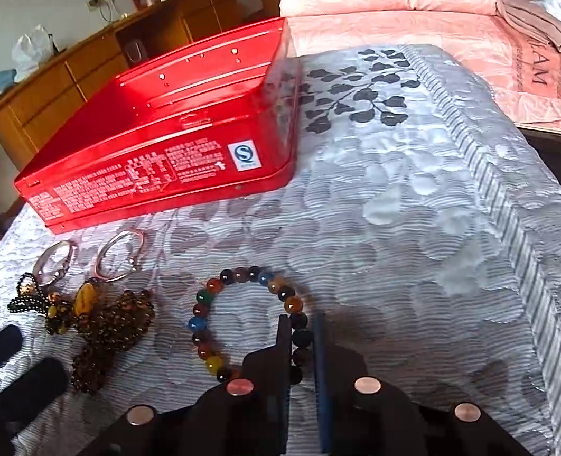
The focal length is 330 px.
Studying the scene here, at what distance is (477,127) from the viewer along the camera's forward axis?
0.662 ft

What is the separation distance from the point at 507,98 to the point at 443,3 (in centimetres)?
33.2

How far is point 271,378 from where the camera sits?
0.083 metres

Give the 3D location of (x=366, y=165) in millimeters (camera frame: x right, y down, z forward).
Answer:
(55, -41, 203)

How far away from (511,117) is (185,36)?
221.1 centimetres

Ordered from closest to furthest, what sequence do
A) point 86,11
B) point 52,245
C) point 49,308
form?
point 49,308, point 52,245, point 86,11

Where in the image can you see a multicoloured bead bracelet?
(215, 318)

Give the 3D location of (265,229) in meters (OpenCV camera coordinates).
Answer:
(-0.009, 0.001, 0.188)

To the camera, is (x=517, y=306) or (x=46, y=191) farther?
(x=46, y=191)

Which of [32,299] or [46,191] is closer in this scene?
[32,299]

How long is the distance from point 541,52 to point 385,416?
31.14 inches

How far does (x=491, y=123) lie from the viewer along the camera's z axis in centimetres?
20.2

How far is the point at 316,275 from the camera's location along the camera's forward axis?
155 millimetres

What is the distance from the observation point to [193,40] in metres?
2.067

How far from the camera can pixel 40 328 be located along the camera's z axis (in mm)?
184

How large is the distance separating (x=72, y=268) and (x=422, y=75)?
0.360 metres

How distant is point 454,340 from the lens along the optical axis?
113 millimetres

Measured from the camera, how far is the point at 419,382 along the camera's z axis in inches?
4.17
